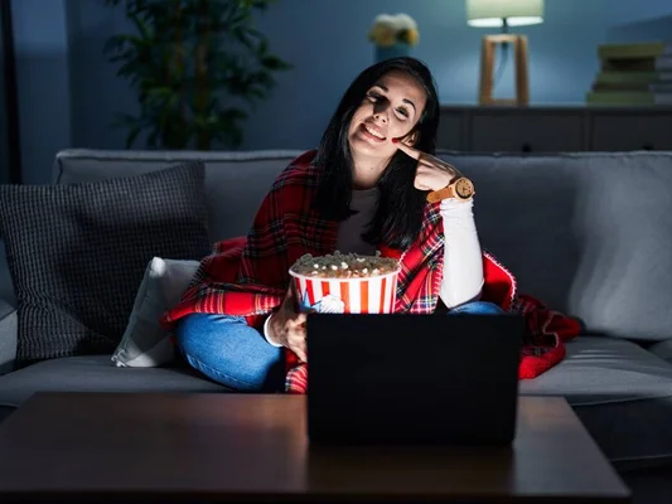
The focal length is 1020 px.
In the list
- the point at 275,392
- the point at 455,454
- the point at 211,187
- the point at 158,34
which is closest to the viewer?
the point at 455,454

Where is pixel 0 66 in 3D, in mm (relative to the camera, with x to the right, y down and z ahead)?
(-1288, -714, 3952)

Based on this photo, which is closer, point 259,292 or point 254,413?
point 254,413

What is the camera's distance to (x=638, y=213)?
230cm

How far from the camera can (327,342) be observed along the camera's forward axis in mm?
1225

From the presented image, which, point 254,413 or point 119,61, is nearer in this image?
point 254,413

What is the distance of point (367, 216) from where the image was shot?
1.92 meters

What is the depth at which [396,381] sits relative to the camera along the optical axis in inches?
48.4

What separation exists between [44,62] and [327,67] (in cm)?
119

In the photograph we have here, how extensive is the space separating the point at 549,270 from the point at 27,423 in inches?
50.2

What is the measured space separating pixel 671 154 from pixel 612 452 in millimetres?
861

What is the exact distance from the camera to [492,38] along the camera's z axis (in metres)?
4.08

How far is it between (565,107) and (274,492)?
10.3 feet

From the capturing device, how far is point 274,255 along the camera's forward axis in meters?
1.93

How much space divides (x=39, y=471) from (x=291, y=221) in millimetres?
839

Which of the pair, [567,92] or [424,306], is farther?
[567,92]

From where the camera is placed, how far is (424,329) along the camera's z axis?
3.97 feet

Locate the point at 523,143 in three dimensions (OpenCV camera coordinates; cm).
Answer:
(74, -43, 405)

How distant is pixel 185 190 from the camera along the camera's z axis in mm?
2269

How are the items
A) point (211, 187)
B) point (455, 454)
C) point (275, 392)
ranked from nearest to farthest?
point (455, 454) → point (275, 392) → point (211, 187)

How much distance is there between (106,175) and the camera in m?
2.41

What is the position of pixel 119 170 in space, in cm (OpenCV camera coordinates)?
(-51, -19, 241)

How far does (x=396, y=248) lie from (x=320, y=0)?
2789mm
